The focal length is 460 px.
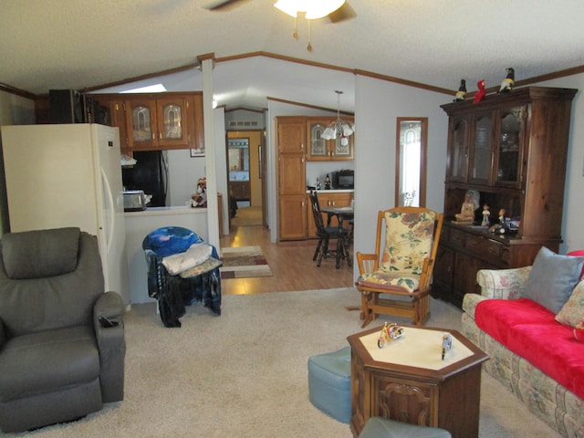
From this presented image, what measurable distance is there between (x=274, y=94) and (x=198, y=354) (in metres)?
4.79

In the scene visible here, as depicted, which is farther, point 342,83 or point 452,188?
point 342,83

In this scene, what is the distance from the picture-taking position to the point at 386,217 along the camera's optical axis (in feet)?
14.7

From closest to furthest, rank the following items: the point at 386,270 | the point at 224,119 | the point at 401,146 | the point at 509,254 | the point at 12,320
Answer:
the point at 12,320, the point at 509,254, the point at 386,270, the point at 401,146, the point at 224,119

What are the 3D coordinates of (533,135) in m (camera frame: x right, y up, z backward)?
(1.83, 0.63, -3.48)

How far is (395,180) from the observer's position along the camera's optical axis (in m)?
5.16

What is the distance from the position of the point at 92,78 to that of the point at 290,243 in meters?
4.25

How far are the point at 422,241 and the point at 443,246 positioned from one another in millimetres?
470

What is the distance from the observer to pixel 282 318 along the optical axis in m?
4.31

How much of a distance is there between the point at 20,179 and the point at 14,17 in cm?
160

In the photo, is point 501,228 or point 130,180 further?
point 130,180

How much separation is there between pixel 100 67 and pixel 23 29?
48.1 inches

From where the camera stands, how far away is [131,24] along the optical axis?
3090 millimetres

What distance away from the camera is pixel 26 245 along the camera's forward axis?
3.00 meters

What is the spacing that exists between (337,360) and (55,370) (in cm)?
160

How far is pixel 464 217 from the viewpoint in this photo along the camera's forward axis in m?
4.50

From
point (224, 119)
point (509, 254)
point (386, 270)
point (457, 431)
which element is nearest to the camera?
point (457, 431)

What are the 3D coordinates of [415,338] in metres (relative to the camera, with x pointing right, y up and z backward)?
(0.69, -0.67, -2.55)

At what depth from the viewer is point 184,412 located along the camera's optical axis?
2752 mm

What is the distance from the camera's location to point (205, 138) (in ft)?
15.2

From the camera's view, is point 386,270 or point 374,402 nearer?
point 374,402

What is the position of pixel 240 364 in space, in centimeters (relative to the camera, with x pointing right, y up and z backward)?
(-38, -107, -338)

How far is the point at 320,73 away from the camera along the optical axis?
5312mm
